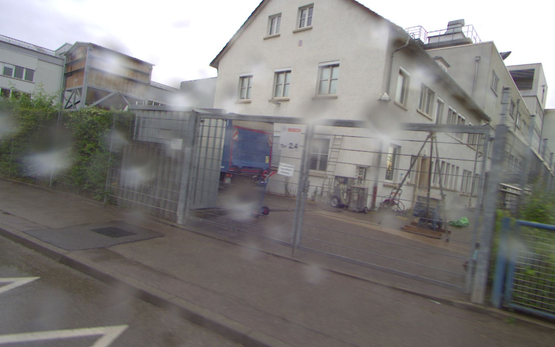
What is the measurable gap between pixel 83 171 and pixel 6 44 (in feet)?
161

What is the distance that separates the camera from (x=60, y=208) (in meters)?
7.26

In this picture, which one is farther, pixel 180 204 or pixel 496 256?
pixel 180 204

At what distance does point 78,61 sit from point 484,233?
1505 cm

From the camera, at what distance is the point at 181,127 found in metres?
7.09

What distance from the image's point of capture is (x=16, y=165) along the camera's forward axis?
10.4 meters

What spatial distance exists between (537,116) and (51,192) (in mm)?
11053

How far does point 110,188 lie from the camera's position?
7919 millimetres

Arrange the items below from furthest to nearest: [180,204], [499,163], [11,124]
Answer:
1. [11,124]
2. [180,204]
3. [499,163]

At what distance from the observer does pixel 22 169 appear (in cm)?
1022

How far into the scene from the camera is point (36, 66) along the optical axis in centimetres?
4667

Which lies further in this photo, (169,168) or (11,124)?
(11,124)

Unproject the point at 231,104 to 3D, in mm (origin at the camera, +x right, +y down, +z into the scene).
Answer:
(-2605, -3811, 19054)

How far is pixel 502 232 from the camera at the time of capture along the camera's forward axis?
162 inches

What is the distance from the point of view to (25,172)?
1012cm

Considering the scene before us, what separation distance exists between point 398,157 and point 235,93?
968 cm

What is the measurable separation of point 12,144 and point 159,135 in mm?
6343

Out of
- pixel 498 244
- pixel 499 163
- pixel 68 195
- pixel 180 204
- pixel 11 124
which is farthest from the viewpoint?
pixel 11 124

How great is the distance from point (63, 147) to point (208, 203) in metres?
5.39

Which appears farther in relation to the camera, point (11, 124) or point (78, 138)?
point (11, 124)

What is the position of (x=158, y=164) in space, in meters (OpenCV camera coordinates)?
(-2.57, -0.20, 7.26)

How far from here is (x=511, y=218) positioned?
474cm

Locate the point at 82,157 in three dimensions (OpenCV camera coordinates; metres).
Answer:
(-4.91, -0.39, 8.55)
